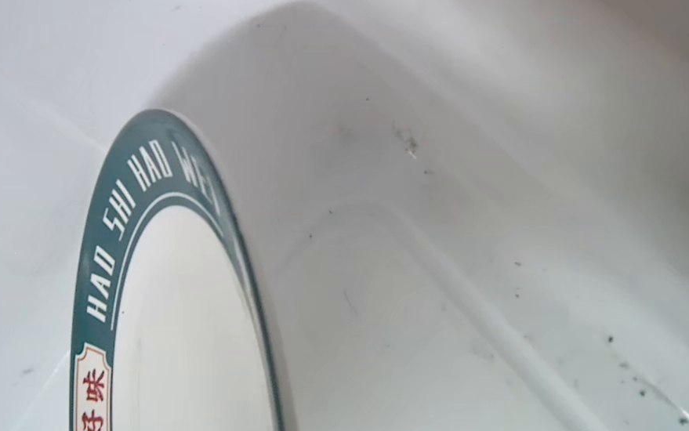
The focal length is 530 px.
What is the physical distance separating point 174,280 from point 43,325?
0.110m

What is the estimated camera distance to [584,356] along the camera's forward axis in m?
0.172

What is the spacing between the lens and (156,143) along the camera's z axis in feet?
0.519

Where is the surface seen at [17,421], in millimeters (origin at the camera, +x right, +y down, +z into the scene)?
(-171, 101, 263)

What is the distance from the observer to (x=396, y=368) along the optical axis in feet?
0.642

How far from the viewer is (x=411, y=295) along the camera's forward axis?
0.197m

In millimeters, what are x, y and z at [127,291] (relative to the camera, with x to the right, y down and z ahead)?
(-81, 26, 189)

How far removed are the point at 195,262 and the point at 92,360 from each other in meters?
0.083

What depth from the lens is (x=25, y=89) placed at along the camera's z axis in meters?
0.165

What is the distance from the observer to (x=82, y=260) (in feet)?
0.669

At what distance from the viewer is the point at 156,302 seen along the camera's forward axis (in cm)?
17.9

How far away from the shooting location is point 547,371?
176 millimetres

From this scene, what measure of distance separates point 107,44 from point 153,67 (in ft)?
0.064

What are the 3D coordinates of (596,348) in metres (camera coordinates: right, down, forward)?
(0.077, 0.038, 0.171)

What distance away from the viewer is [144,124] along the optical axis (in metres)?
0.160
